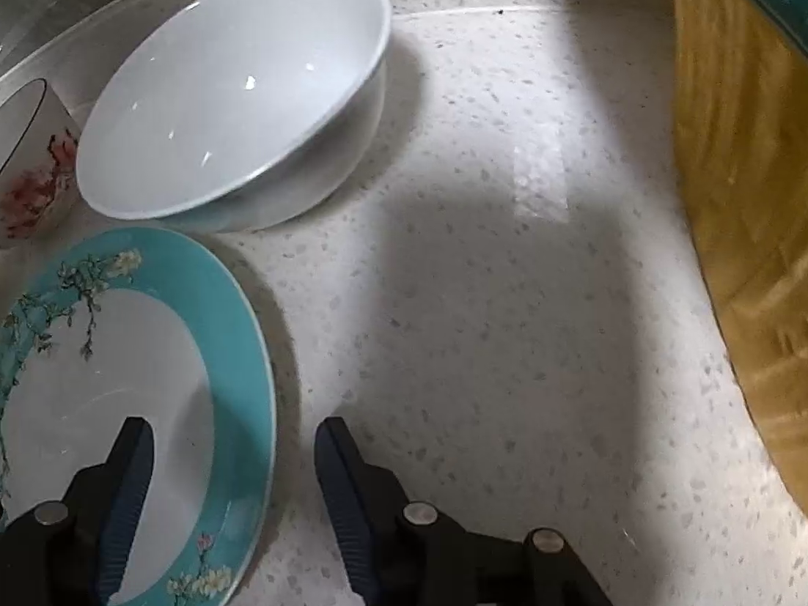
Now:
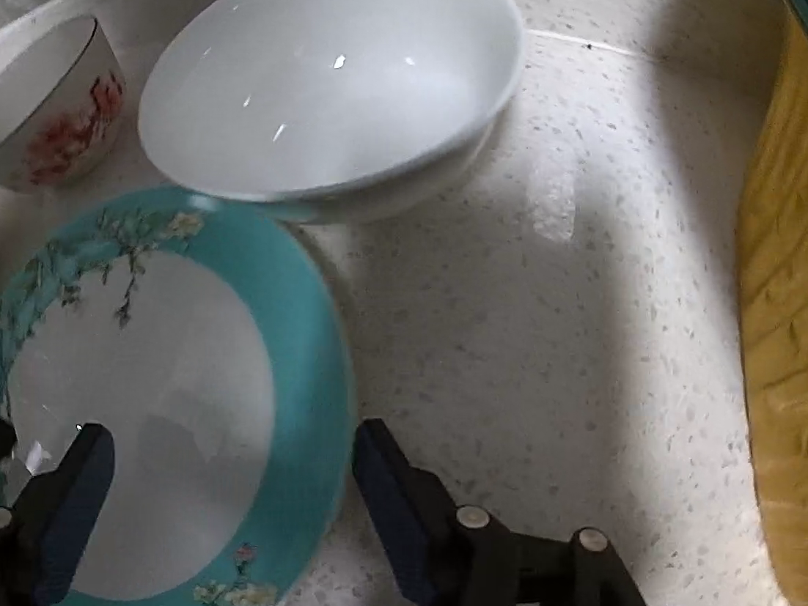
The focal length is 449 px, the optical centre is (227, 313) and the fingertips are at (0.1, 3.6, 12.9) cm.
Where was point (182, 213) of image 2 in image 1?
[123, 252]
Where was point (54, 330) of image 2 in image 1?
[34, 375]
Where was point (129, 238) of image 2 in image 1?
[85, 282]
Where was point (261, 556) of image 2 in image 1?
[216, 543]
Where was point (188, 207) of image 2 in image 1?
[128, 245]
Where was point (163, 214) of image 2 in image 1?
[110, 255]
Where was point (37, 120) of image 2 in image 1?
[2, 181]
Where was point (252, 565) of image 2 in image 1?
[210, 552]
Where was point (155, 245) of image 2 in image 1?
[106, 285]
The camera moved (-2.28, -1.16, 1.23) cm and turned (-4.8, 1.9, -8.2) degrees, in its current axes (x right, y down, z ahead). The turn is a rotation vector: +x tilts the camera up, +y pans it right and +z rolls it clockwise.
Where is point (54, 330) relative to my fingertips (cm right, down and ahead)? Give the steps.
Same point in image 1: (34, 375)
Lens distortion: too large to triangulate
Estimated depth: about 19.0 cm
Right of the camera: about -7.7 cm
Down from the camera: about 0.8 cm
Offset = (right, down, depth) - fingertips = (-7.7, 0.8, 19.0) - (0.1, 3.6, 12.9) = (-7.8, -2.8, 6.1) cm
Between the fingers? no
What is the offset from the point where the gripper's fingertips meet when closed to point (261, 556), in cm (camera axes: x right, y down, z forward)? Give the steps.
Same point in image 1: (216, 543)
Lens distortion: too large to triangulate
Estimated depth: about 11.6 cm
Right of the camera: about 1.0 cm
Down from the camera: about 7.0 cm
Offset = (right, down, depth) - fingertips = (1.0, 7.0, 11.6) - (0.1, 3.6, 12.9) = (0.9, 3.4, -1.3) cm
Between the fingers? no
